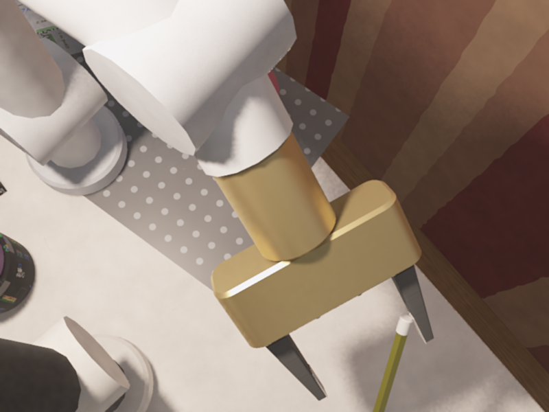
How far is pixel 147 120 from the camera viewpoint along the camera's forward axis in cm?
38.3

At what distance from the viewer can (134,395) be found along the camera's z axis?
64.5 cm

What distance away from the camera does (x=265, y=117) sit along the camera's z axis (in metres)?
0.370

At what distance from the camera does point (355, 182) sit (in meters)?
1.555

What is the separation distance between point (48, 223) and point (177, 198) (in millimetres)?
151

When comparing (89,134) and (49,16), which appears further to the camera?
(89,134)

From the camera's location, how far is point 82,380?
18.92 inches

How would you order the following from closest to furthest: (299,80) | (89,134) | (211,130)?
1. (211,130)
2. (89,134)
3. (299,80)

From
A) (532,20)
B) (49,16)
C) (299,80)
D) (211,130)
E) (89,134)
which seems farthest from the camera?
(299,80)

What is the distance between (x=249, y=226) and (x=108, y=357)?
0.221m

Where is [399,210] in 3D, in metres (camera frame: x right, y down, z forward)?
(0.086, 0.003, 0.426)

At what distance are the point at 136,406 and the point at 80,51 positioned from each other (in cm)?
43.4

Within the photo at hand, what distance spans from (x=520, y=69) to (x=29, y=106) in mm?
629

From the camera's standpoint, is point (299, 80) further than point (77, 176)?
Yes

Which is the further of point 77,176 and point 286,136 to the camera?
point 77,176

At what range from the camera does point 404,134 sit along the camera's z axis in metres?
1.261

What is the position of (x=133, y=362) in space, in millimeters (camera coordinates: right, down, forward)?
(-148, 164, 654)

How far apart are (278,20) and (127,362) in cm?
43.3

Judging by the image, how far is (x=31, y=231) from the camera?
722 mm

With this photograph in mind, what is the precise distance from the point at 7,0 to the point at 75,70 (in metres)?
0.130

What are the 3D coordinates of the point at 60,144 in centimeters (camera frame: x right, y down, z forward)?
(-20.9, -6.0, 60.9)

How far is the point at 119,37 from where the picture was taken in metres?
0.330

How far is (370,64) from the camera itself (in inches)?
46.78
